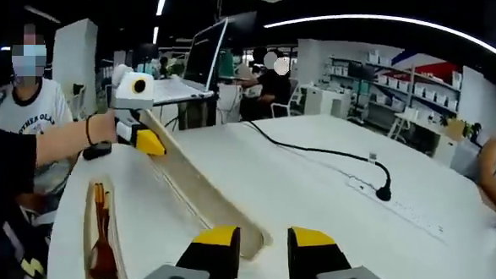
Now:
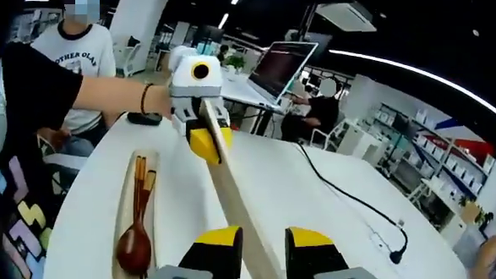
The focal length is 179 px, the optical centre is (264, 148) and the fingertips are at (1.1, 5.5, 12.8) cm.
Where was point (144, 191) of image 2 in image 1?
[104, 210]
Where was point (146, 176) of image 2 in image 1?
[104, 197]
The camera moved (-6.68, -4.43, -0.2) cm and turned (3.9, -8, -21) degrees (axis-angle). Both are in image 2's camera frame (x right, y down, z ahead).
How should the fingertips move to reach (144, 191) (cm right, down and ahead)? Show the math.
Match in image 1: (104, 210)
Lens distortion: too large to triangulate
Depth ≈ 21.2 cm
Right of the camera ≈ -17.4 cm
Down from the camera ≈ 6.3 cm
From the fingertips = (right, down, depth) − fingertips = (-17.4, 6.3, 21.2) − (1.1, 5.5, 12.8) = (-18.5, 0.8, 8.4) cm
Between the fingers? no
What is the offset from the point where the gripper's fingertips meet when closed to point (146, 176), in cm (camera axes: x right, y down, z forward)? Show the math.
Match in image 1: (104, 197)
Lens distortion: too large to triangulate
Depth ≈ 24.0 cm
Right of the camera ≈ -19.1 cm
Down from the camera ≈ 4.5 cm
From the fingertips = (right, down, depth) − fingertips = (-19.1, 4.5, 24.0) − (1.1, 5.5, 12.8) = (-20.2, -1.0, 11.2) cm
Between the fingers? no
